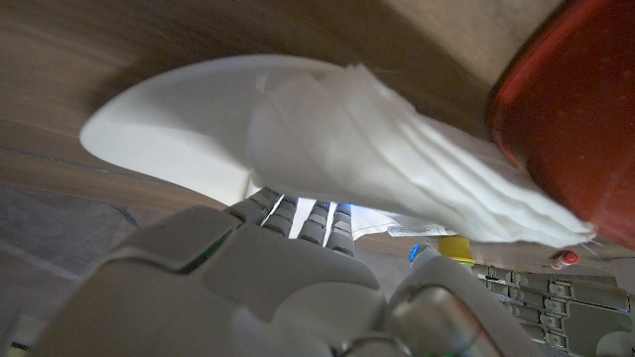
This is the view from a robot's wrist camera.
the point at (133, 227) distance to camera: 17.7 in
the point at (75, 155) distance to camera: 9.0 in
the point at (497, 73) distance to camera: 3.4 in
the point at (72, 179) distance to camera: 12.5 in
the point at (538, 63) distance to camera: 3.0 in
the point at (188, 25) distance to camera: 3.4 in
